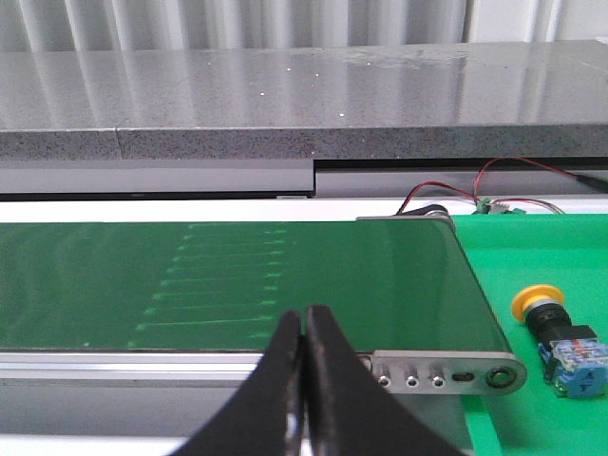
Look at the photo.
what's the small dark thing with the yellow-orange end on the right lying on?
the bright green surface
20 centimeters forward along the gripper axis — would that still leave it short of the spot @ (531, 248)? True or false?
True
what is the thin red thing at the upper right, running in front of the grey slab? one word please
wire
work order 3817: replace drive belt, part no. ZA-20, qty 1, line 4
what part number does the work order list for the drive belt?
ZA-20
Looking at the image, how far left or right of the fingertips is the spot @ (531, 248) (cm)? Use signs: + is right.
21.7
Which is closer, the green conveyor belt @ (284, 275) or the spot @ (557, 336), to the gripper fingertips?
green conveyor belt
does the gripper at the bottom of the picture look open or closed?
looks closed
